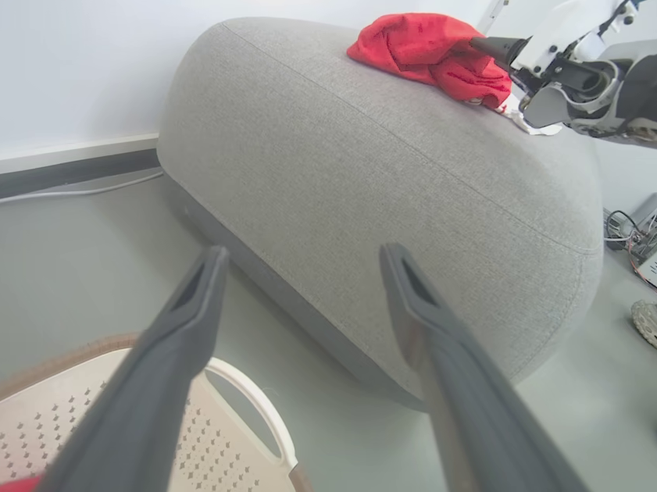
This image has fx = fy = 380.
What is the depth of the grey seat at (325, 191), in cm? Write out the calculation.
Physical span: about 51.3 cm
Endpoints: (164, 116), (584, 312)
Span in pixels = sqrt((584 - 164)^2 + (312 - 116)^2) = 463 px
Distance from the camera = focal length * physical span / span in pixels = 380 * 51.3 / 463 = 42.1 cm
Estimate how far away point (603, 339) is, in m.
0.810
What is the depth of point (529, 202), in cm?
32.8
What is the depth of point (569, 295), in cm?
31.8
